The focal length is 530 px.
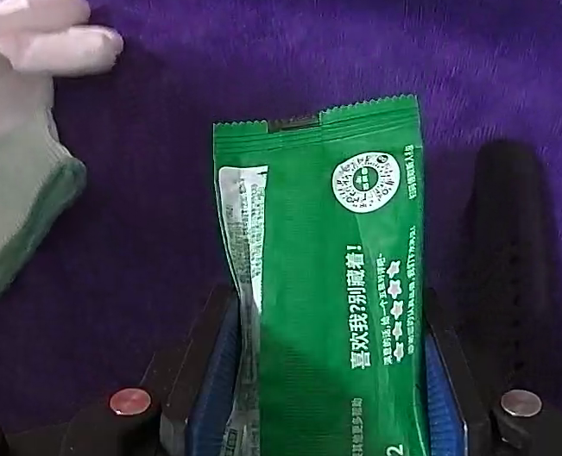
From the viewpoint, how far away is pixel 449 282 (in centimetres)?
14.6

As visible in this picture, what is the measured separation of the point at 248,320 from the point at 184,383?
0.030 meters

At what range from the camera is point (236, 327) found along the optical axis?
0.368 ft

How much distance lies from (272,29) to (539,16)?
4.04 inches

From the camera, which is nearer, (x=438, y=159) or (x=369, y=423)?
(x=369, y=423)

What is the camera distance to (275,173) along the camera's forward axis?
0.130 meters

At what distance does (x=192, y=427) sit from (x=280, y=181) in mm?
68

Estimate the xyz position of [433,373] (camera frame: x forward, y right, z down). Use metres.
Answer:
(0.094, 0.028, 0.028)

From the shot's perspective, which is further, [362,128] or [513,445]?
[362,128]

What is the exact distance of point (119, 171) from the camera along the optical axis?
0.189 m

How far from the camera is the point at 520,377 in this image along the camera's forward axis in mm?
126

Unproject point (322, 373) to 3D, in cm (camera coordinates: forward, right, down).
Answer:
(10.6, 0.8, 3.0)

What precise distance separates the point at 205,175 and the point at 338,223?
0.243ft

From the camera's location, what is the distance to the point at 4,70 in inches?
7.69

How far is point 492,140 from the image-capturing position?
162mm

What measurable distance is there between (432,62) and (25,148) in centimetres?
15.6

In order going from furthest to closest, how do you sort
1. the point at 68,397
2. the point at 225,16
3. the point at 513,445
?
the point at 225,16 → the point at 68,397 → the point at 513,445

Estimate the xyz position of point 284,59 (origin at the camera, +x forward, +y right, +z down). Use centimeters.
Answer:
(19.4, 0.1, -6.3)

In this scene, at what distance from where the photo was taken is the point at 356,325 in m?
0.108

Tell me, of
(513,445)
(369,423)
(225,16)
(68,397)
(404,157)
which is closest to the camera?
(513,445)

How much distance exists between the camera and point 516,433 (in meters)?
0.071

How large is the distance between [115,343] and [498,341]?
114 mm

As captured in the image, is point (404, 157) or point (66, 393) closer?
point (404, 157)
